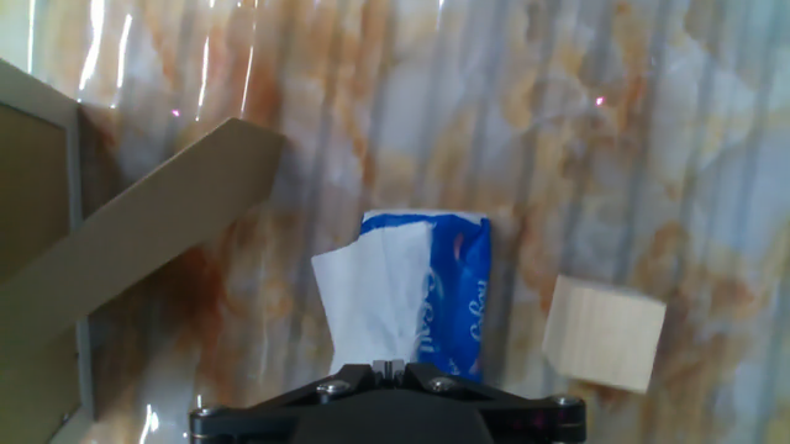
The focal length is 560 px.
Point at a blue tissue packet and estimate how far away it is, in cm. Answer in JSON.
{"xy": [453, 307], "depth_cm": 40.0}
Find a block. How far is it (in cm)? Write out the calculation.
Position in the image: (605, 322)
Edge pixels: (591, 381), (613, 287)
Size in pixels = √((613 − 591)² + (381 − 287)²) = 97 px
True size ≈ 6.4 cm
Distance = focal length × true size / size in pixels = 560 × 6.4 / 97 = 36.9 cm
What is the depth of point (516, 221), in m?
0.428
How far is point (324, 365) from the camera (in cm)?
44.2
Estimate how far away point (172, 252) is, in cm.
35.8
